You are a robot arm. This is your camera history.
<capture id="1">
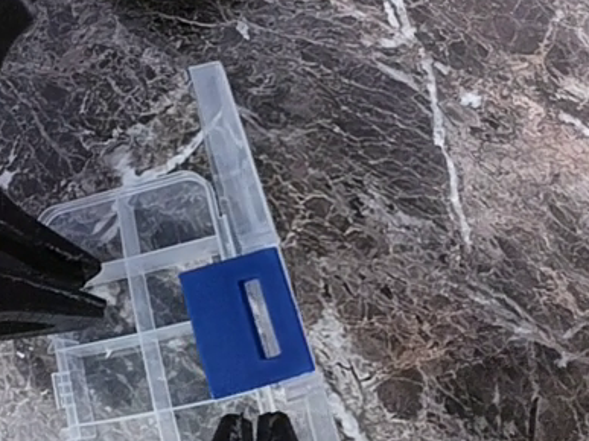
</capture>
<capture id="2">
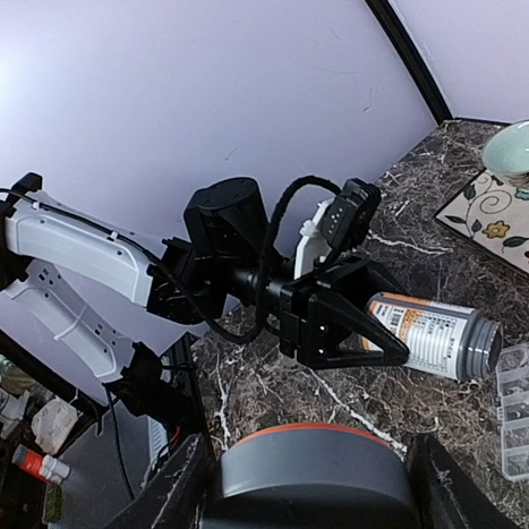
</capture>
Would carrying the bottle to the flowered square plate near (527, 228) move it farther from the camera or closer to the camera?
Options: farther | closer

farther

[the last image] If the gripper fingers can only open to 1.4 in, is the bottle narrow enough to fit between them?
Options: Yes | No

No

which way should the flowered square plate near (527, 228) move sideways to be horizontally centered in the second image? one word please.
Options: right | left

left

